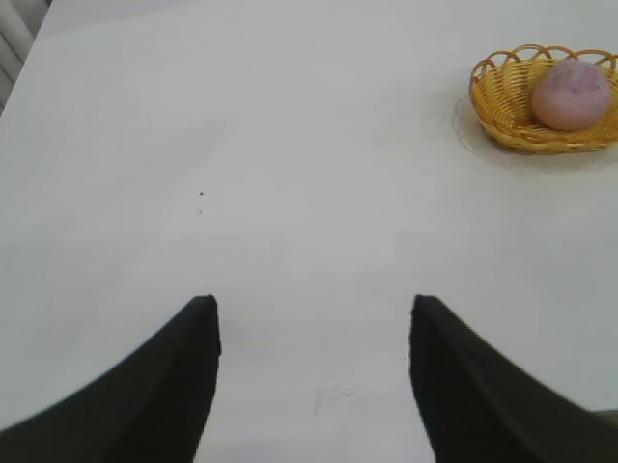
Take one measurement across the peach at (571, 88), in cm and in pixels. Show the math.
Real span ≈ 5.9 cm
Edges: (571, 59), (571, 130)
Span in pixels = 130 − 59 = 71 px
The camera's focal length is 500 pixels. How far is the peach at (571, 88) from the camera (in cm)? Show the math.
Distance = focal length × real span / span in pixels = 500 × 5.9 / 71 = 41.5 cm
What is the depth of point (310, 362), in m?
0.316
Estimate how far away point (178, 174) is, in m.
0.415
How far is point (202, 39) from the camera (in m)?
0.533
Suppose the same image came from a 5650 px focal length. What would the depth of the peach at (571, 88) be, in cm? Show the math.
Distance = focal length × real span / span in pixels = 5650 × 5.9 / 71 = 469.5 cm
